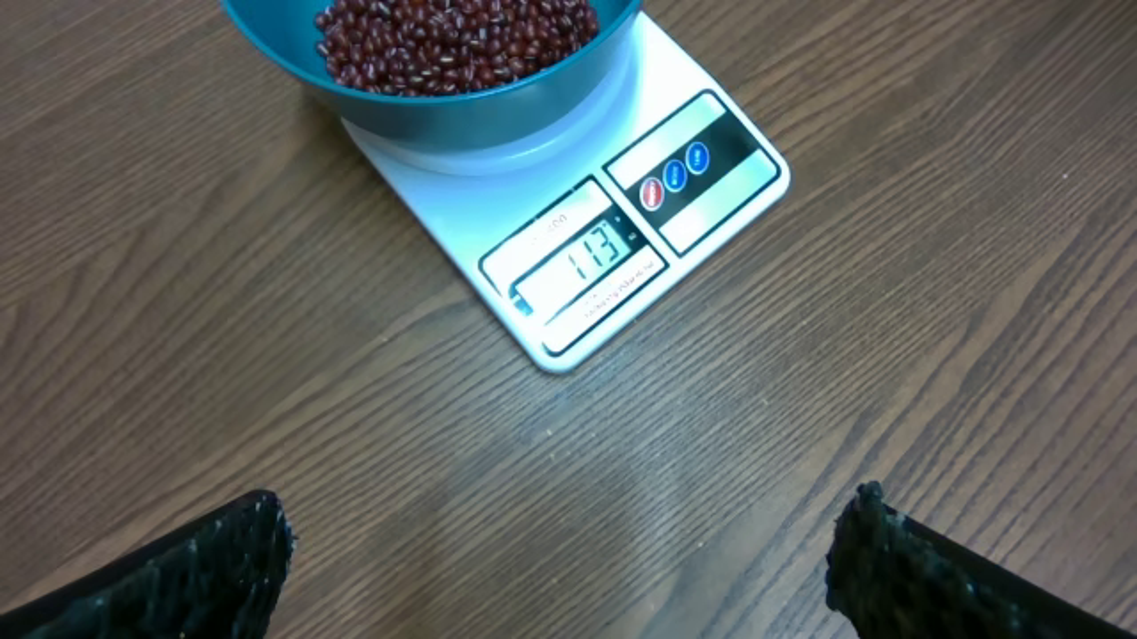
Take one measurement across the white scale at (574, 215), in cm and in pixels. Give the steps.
Actual span: about 15.0 cm
Edges: (449, 254), (690, 58)
Apparent span = sqrt((690 - 449)^2 + (254 - 58)^2) = 311 px
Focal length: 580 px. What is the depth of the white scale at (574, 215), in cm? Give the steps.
Depth = focal length * actual span / apparent span = 580 * 15.0 / 311 = 28.0 cm
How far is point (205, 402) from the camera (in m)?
0.261
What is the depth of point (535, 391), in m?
0.262
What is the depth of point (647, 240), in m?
0.262
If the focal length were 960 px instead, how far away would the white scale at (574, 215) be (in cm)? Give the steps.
Depth = focal length * actual span / apparent span = 960 * 15.0 / 311 = 46.3 cm
